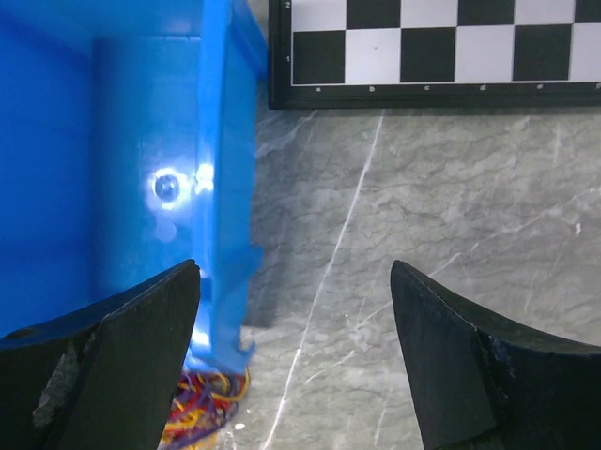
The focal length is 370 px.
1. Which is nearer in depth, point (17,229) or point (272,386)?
point (17,229)
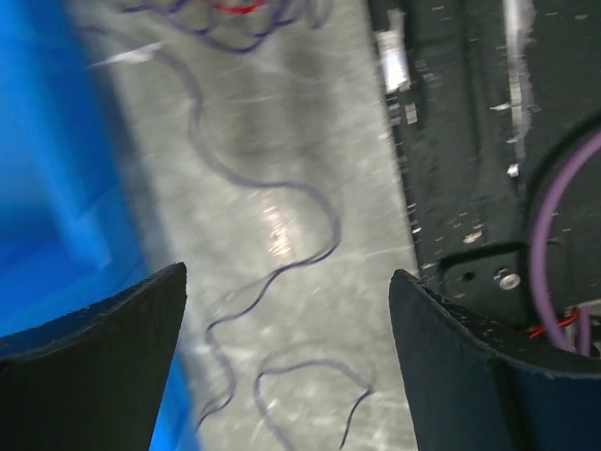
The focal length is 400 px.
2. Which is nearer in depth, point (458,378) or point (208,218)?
point (458,378)
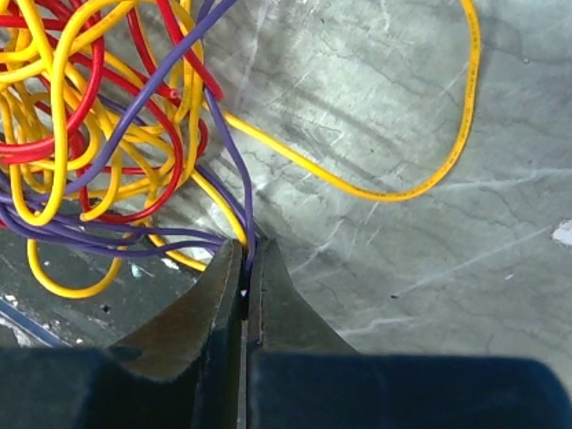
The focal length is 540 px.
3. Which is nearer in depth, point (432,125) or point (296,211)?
point (432,125)
